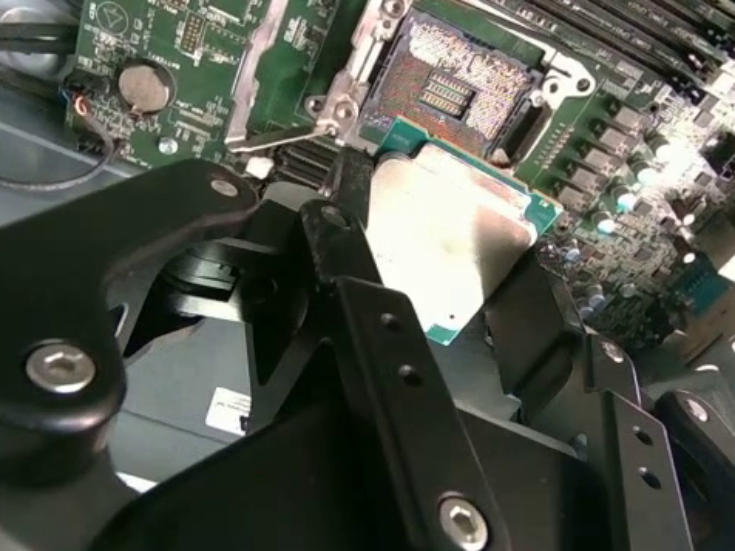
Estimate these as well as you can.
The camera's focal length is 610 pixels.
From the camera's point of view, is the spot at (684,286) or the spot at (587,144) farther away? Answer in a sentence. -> Comparing how far the spot at (587,144) and the spot at (684,286) are from the camera, the farther is the spot at (684,286).
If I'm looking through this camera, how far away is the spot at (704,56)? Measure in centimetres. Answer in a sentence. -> The spot at (704,56) has a depth from the camera of 22.2 cm.
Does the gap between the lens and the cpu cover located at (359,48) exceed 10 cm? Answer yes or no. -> yes
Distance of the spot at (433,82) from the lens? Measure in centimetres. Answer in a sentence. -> Measured from the camera, the spot at (433,82) is 24.2 cm away.
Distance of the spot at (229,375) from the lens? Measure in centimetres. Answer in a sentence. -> In this image, the depth of the spot at (229,375) is roughly 21.8 cm.
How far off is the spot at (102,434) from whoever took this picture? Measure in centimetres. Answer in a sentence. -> Seen from the camera, the spot at (102,434) lies at a depth of 6.5 cm.
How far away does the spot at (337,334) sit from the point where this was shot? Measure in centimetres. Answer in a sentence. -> In camera coordinates, the spot at (337,334) has a depth of 8.8 cm.
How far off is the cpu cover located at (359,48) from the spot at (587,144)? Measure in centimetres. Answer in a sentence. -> Measured in 3D, the distance from the spot at (587,144) to the cpu cover located at (359,48) is 10.4 cm.
